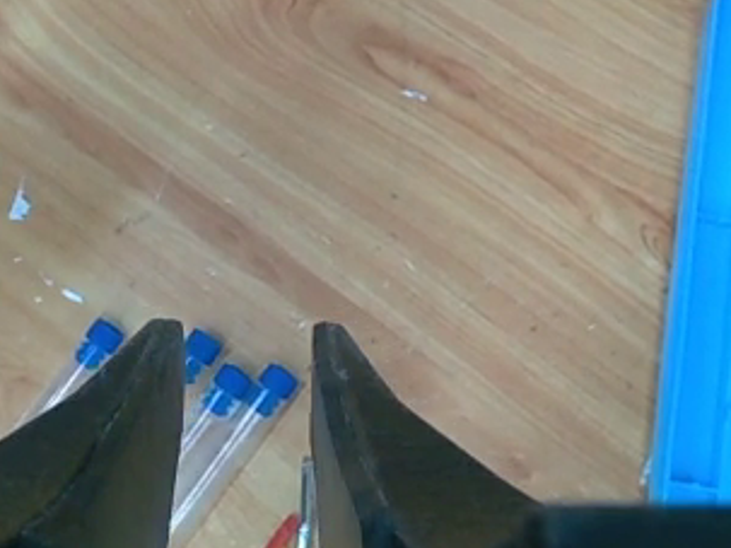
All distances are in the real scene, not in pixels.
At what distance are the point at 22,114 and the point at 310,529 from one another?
0.195 meters

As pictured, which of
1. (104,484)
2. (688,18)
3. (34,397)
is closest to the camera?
(104,484)

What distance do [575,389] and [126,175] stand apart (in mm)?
187

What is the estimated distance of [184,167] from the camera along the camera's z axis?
360 mm

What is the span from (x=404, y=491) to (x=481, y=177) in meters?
0.284

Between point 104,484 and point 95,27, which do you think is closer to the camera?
point 104,484

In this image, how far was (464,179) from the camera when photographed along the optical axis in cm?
35.9

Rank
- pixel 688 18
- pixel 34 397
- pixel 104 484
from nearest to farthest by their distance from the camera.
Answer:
pixel 104 484 → pixel 34 397 → pixel 688 18

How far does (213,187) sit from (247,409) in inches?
3.37

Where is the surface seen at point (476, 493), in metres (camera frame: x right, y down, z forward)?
(0.009, 0.019, 0.084)

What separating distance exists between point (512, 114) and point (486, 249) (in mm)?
54

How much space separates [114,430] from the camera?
0.318ft

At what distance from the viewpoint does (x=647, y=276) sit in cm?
35.4

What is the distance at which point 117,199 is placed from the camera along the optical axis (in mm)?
358

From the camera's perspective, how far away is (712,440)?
0.339 metres

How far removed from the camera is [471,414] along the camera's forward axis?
1.136ft

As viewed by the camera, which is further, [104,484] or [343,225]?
[343,225]

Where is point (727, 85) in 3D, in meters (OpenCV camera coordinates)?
(0.134, -0.071, 0.358)

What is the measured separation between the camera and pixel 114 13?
1.210ft

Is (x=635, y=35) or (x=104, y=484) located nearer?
(x=104, y=484)

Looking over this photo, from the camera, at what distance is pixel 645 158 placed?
0.361m

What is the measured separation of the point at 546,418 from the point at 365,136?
12.4 centimetres

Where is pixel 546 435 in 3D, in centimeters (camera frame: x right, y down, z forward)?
(6.4, 5.7, 34.5)
